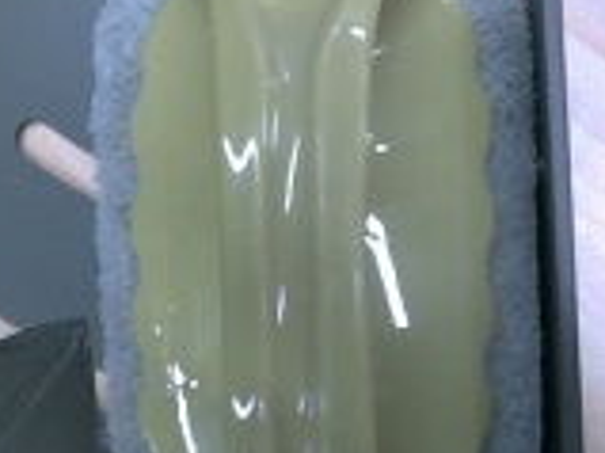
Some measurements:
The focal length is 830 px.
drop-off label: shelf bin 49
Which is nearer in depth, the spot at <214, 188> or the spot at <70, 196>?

spot at <214, 188>

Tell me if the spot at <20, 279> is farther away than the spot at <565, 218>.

Yes

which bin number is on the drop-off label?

bin 49

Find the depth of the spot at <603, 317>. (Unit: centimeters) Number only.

17.0

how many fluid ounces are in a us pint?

there are 16 us fluid ounces in a us pint.

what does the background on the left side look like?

it's a plain dark grey area with a light wooden-looking rod in it.

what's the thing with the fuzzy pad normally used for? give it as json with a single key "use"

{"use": "scrubbing or cleaning surfaces"}

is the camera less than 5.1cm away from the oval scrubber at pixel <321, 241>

No

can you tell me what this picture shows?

it's a close-up of a shiny yellow-green plastic piece with wavy edges on a grey-blue scrubbing pad, with a wooden-looking rod off to the left.

